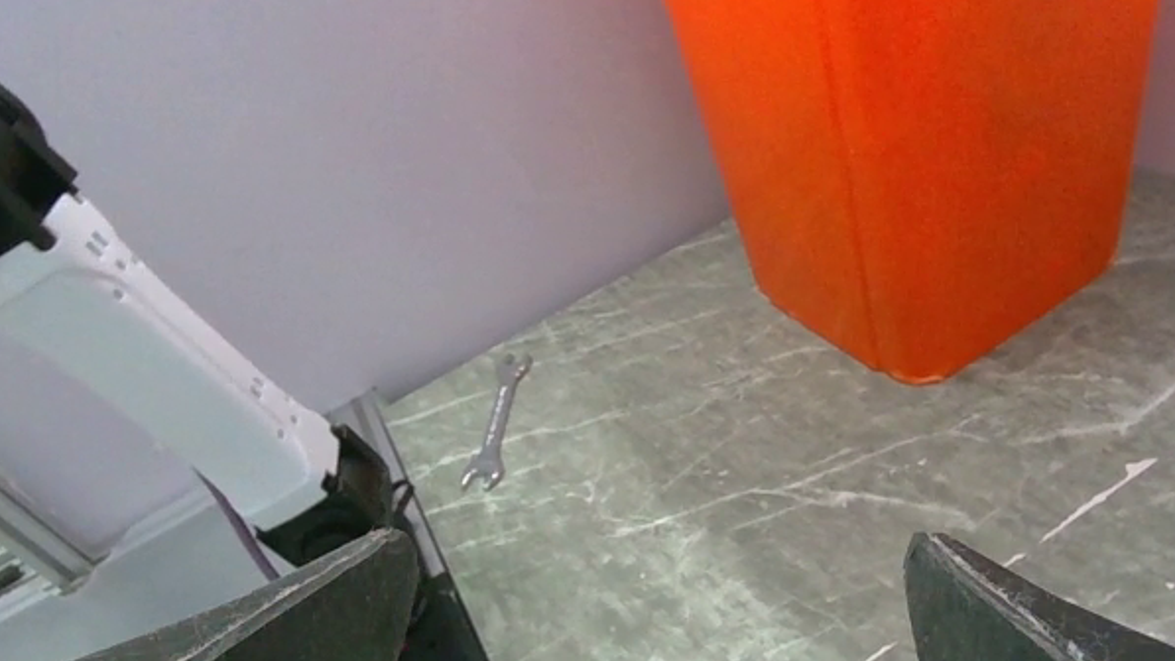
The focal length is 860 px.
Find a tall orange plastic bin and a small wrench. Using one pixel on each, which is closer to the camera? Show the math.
Tall orange plastic bin: pixel (924, 97), depth ≈ 49.5 cm
Small wrench: pixel (483, 471), depth ≈ 71.5 cm
Compare the depths: 49.5 < 71.5
Answer: tall orange plastic bin
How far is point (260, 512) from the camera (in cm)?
49.7
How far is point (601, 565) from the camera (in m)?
0.611
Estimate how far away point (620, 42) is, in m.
0.768
